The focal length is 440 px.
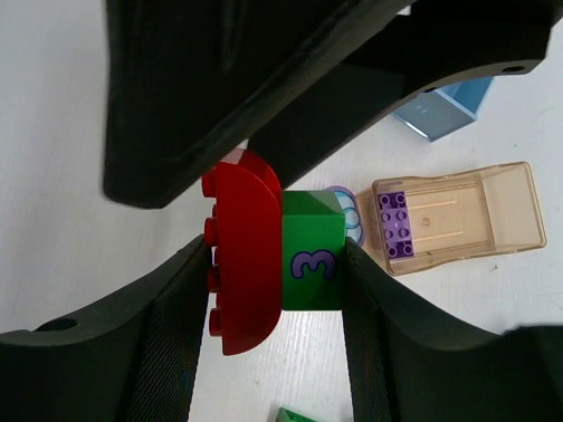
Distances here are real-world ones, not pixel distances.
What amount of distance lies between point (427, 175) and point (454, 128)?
5.8 centimetres

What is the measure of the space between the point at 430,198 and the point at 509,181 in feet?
0.328

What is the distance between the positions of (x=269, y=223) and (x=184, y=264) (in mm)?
26

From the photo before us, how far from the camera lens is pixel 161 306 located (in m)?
0.092

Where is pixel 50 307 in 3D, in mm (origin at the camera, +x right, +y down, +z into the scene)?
(-187, 78, 360)

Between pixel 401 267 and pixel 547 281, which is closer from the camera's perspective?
pixel 401 267

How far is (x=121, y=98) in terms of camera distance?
0.280 ft

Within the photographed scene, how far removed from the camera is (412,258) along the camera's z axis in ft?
1.407

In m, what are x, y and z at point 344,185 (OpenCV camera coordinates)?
(0.062, -0.025, 0.425)

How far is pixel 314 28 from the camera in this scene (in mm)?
72

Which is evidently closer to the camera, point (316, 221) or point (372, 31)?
point (372, 31)

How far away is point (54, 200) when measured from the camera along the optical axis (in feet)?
1.217

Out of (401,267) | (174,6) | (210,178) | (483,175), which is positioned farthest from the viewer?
(483,175)

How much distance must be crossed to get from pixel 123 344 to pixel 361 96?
0.375 feet

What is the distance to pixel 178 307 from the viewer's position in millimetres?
105

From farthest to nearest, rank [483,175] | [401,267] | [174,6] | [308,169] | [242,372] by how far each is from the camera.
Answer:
1. [483,175]
2. [401,267]
3. [242,372]
4. [308,169]
5. [174,6]

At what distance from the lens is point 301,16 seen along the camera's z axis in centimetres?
7.2

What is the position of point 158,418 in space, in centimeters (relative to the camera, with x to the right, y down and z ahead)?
(-2.5, 4.2, 9.1)

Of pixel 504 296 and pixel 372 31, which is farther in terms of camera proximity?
pixel 504 296

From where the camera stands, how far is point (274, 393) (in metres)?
0.388

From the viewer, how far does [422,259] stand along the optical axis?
1.416 ft

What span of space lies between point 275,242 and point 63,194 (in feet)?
1.004
